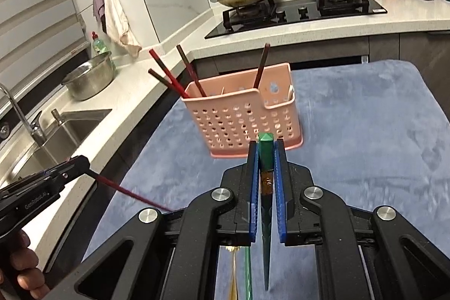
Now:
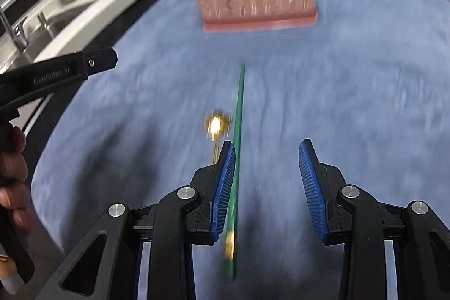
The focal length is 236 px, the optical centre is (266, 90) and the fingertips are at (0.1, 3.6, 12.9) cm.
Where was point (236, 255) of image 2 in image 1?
out of view
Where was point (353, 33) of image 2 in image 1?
[333, 150]
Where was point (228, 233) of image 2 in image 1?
out of view
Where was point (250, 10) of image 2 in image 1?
[246, 143]
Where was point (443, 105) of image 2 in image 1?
[404, 206]
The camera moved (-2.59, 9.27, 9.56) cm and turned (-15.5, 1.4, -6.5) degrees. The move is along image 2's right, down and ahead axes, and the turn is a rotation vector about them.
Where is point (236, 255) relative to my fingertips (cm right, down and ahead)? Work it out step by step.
In image 1: out of view, so can't triangulate
Depth by eye ≈ 15.3 cm
Right of the camera ≈ -2.3 cm
Down from the camera ≈ 13.1 cm
Offset = (right, down, depth) - fingertips = (-2.3, 13.1, 15.3) - (0.1, 3.6, 12.9) = (-2.4, 9.5, 2.4) cm
Would closing now pinch that exact spot? no
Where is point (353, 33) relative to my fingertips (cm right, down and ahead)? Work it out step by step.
In image 1: (333, 150)
Lens distortion: too large to triangulate
Depth by eye ≈ 32.0 cm
Right of the camera ≈ 12.7 cm
Down from the camera ≈ -8.4 cm
Offset = (right, down, depth) - fingertips = (12.7, -8.4, 32.0) - (0.1, 3.6, 12.9) = (12.6, -12.0, 19.1) cm
Would closing now pinch that exact spot? no
